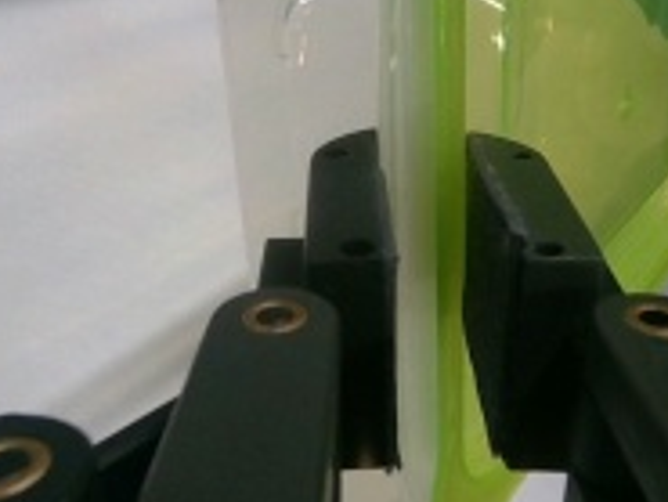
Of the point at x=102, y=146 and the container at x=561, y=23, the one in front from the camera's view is the container at x=561, y=23.
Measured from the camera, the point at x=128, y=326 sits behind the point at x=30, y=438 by 0.15 m.
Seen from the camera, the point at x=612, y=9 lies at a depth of 0.18 m.
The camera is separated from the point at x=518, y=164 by 0.10 m.
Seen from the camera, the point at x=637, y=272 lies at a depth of 0.21 m.
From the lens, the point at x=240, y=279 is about 0.23 m away.
